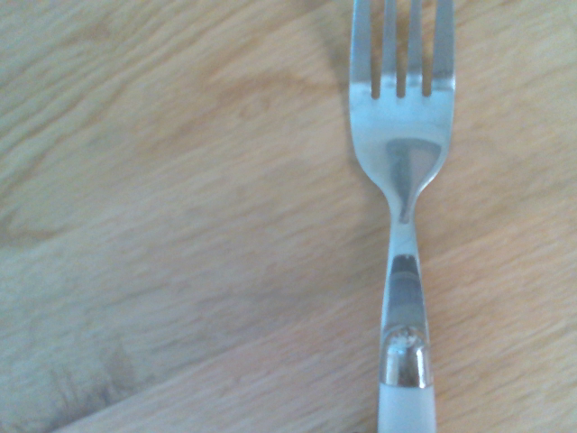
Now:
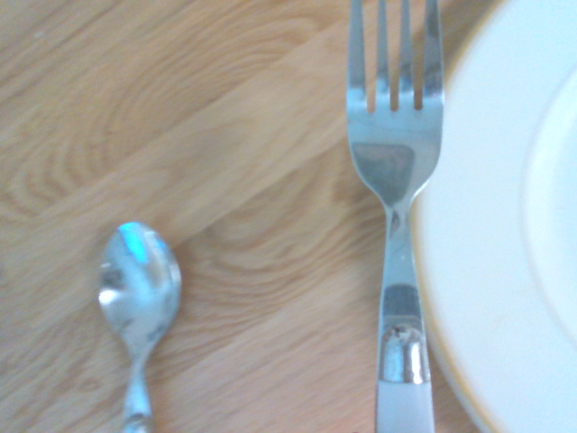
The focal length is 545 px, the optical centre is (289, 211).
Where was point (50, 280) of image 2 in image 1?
out of view
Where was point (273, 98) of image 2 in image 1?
out of view
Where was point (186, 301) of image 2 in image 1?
out of view
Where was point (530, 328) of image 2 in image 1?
out of view
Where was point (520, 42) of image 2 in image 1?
out of view
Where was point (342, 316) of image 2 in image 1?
out of view
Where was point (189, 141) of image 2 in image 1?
out of view
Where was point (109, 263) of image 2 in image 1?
out of view
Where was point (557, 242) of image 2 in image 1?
out of view
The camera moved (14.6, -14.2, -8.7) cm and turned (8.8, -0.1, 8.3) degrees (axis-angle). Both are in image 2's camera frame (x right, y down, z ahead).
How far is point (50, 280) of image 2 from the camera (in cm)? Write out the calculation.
In image 1: out of view, so can't triangulate
Depth by eye: about 25.5 cm
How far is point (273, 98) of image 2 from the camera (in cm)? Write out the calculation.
In image 1: out of view, so can't triangulate
Depth by eye: about 25.5 cm
